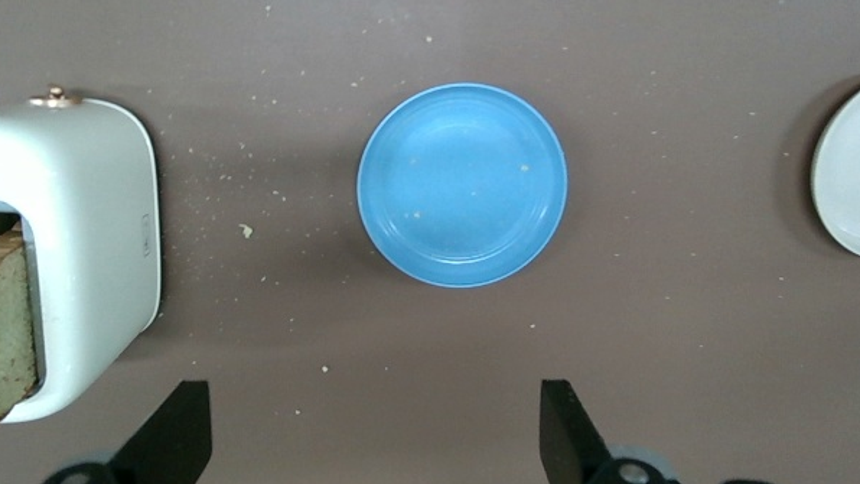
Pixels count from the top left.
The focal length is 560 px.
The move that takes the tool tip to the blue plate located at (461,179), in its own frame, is 2.2 inches right, 1.1 inches up and 15.1 inches forward.
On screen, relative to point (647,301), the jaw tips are lower.
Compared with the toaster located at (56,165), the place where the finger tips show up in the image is lower.
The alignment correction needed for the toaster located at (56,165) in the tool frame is 9.1 inches left and 2.1 inches up.
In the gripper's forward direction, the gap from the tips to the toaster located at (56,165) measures 8.6 inches.
